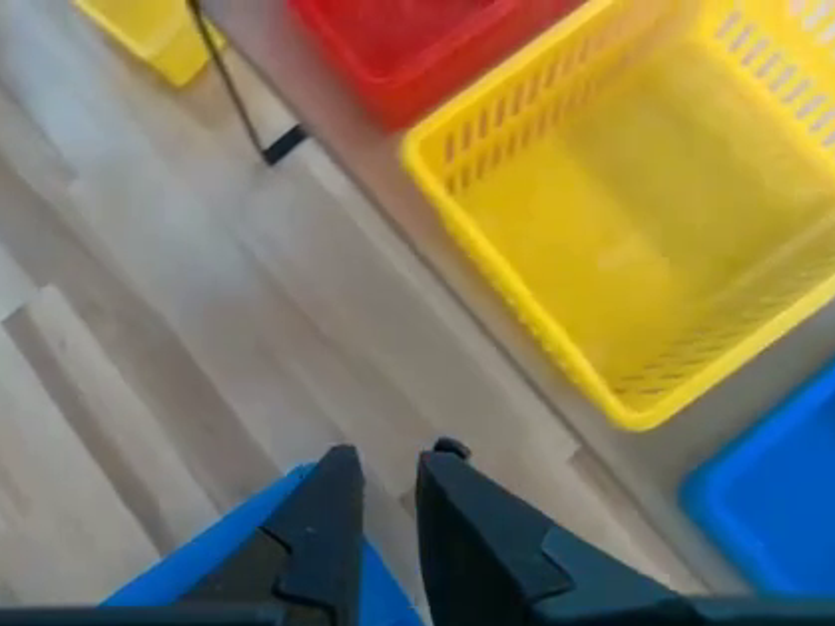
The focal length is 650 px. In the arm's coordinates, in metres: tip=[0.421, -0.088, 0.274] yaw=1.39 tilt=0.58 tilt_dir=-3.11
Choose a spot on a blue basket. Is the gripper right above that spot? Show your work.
Blue basket: at (822, 501)
Going straight down, the gripper lands at: (413, 492)
Gap right in the image ≈ 0.140 m
Gap up in the image ≈ -0.005 m
Image right, in the arm's axes = (cos(yaw), sin(yaw)) = (cos(1.39), sin(1.39)) = (0.180, 0.984)
Image up, in the arm's axes = (-sin(yaw), cos(yaw)) = (-0.984, 0.180)
Move = gap right × image right + gap up × image up = 0.140 × (0.180, 0.984) + (-0.005) × (-0.984, 0.180) = (0.030, 0.137) m
Goal = tip + move = (0.421, -0.088) + (0.030, 0.137) = (0.451, 0.049) m
Distance to move = √(0.030² + 0.137²) = 0.140 m
Lined up (within 0.02 m)? 0.140 ≥ 0.02, so no
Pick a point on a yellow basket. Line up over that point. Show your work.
Yellow basket: at (692, 160)
Going straight down, the gripper lands at: (413, 492)
Gap right in the image ≈ 0.110 m
Gap up in the image ≈ 0.123 m
Image right, in the arm's axes = (cos(yaw), sin(yaw)) = (cos(1.39), sin(1.39)) = (0.180, 0.984)
Image up, in the arm's axes = (-sin(yaw), cos(yaw)) = (-0.984, 0.180)
Move = gap right × image right + gap up × image up = 0.110 × (0.180, 0.984) + 0.123 × (-0.984, 0.180) = (-0.101, 0.130) m
Goal = tip + move = (0.421, -0.088) + (-0.101, 0.130) = (0.320, 0.042) m
Distance to move = √((-0.101)² + 0.130²) = 0.165 m
Lined up to begin with (within 0.02 m)? 0.165 ≥ 0.02, so no
